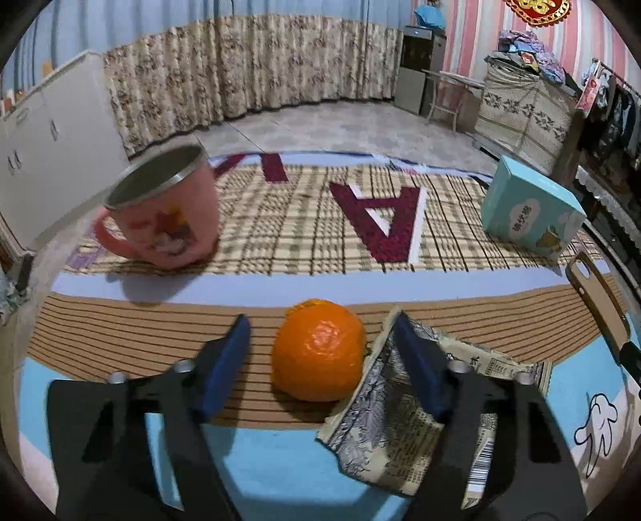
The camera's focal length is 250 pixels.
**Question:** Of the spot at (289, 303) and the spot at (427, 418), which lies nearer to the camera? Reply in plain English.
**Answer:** The spot at (427, 418) is nearer the lens.

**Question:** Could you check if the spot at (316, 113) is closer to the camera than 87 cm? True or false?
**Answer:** False.

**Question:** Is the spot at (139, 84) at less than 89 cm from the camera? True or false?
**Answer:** False.

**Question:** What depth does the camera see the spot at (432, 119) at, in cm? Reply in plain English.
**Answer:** 211.6 cm or so.

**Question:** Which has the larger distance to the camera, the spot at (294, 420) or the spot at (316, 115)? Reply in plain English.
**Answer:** I think the spot at (316, 115).

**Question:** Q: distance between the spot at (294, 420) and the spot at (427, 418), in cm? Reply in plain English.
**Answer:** They're about 6.7 cm apart.

